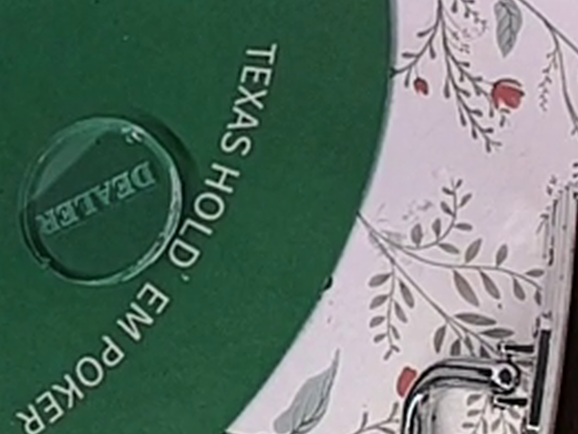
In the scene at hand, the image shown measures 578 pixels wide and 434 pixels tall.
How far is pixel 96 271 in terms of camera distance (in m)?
0.258

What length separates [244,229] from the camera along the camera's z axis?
0.841 ft

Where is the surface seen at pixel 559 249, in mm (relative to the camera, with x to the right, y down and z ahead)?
(79, 10, 211)

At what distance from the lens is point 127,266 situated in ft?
0.840

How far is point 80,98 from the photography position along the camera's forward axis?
27.8 cm

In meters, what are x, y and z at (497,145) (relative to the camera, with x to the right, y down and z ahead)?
(0.071, -0.023, 0.251)

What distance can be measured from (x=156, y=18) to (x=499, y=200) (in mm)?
144

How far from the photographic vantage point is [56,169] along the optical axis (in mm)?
268

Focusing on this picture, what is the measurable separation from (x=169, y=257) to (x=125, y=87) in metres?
0.068

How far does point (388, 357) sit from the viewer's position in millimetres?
241

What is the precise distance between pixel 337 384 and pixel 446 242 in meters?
0.057

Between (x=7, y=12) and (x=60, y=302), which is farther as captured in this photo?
(x=7, y=12)

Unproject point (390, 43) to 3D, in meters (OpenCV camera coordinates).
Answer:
(0.037, -0.061, 0.264)

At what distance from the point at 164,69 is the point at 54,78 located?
0.152ft

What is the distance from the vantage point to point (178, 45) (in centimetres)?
27.6

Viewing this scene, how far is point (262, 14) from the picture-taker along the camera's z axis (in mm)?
274

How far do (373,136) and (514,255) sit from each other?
6.2cm

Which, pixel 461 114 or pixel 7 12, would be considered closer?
pixel 461 114

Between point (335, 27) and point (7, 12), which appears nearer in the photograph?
point (335, 27)

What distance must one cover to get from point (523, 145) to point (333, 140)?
66mm

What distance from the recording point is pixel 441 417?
9.20 inches
